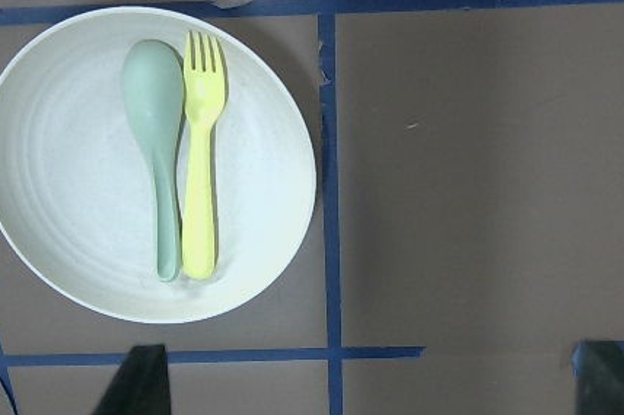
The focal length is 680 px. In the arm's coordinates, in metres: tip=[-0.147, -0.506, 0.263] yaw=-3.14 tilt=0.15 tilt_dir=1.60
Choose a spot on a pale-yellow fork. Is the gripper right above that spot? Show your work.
Pale-yellow fork: pixel (200, 165)
Where the gripper would land: (348, 101)
Error right in the image ≈ -0.090 m
Error up in the image ≈ -0.035 m
Image right, in the arm's axes = (cos(yaw), sin(yaw)) = (cos(-3.14), sin(-3.14)) = (-1.000, -0.002)
Image up, in the arm's axes = (-sin(yaw), cos(yaw)) = (0.002, -1.000)
Move = error right * image right + error up * image up = -0.090 * (-1.000, -0.002) + (-0.035) * (0.002, -1.000) = (0.090, 0.035) m
Goal = tip + move = (-0.147, -0.506) + (0.090, 0.035) = (-0.057, -0.471) m
Length of the move = sqrt(0.090^2 + 0.035^2) = 0.097 m
Lined up (within 0.02 m)? 0.097 >= 0.02, so no
